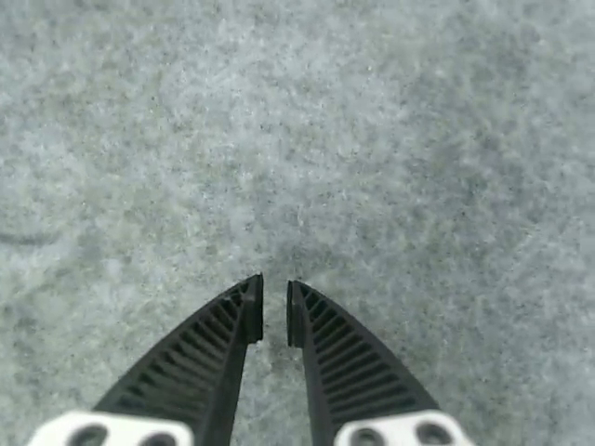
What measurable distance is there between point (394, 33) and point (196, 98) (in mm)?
79

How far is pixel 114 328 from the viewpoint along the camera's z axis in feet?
0.479

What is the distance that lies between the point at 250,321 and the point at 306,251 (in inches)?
1.60

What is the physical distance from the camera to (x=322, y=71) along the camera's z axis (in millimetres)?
158

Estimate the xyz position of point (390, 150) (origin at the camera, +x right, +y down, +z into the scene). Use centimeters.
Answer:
(3.1, -2.8, 15.6)

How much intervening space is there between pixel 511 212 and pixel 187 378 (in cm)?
12.7

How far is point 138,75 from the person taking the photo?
0.511 ft

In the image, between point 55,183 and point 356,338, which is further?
point 55,183

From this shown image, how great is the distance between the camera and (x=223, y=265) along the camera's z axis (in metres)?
0.150

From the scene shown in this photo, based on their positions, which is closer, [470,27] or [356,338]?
[356,338]

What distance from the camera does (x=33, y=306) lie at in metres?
0.146

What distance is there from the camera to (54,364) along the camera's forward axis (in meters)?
0.144

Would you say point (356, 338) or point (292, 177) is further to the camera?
point (292, 177)

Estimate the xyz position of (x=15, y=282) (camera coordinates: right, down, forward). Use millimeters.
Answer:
(-101, 21, 147)

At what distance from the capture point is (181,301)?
5.82 inches

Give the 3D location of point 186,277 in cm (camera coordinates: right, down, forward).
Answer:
(-4.2, 1.9, 14.9)

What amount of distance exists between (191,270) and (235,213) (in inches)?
1.01

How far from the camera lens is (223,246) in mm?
150

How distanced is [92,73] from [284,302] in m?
0.110

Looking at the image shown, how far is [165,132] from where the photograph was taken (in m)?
0.154

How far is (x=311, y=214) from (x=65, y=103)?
99mm
